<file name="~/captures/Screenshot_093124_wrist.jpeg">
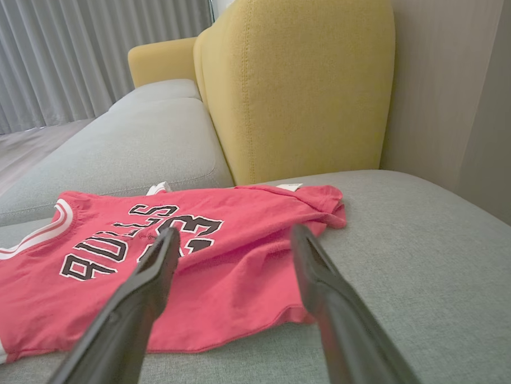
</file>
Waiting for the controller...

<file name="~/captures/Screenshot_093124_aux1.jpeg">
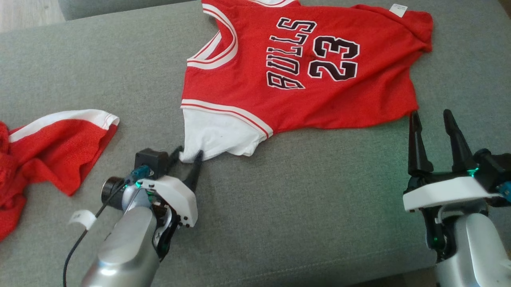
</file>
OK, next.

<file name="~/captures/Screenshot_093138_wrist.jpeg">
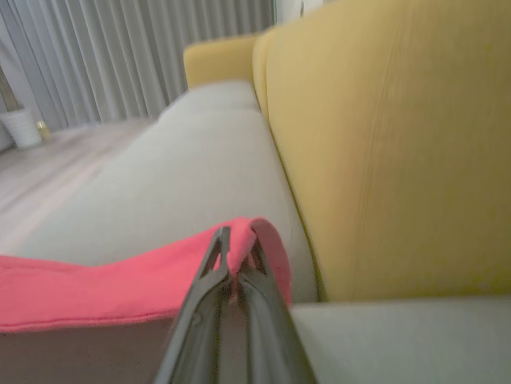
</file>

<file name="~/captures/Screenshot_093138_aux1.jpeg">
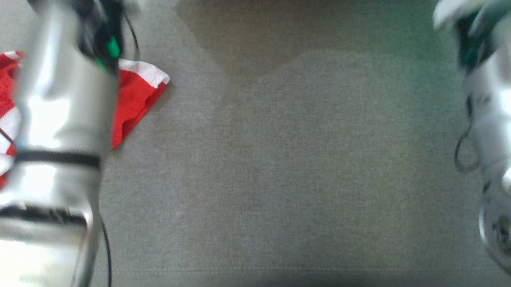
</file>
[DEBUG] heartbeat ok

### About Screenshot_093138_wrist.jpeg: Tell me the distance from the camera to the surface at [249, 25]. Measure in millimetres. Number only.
3104

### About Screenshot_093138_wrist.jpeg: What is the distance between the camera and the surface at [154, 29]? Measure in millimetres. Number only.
3047

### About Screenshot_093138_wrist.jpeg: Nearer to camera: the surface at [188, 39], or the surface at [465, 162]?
surface at [465, 162]

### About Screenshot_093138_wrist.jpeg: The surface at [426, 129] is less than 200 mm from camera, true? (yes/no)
no

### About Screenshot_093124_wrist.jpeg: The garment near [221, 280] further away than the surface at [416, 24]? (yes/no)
no

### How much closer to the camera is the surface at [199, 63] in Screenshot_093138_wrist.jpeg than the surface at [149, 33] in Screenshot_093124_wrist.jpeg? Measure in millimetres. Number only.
725

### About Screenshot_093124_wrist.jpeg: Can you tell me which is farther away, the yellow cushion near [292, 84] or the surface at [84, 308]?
yellow cushion near [292, 84]

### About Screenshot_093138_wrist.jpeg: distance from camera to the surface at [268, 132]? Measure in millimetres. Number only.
1011

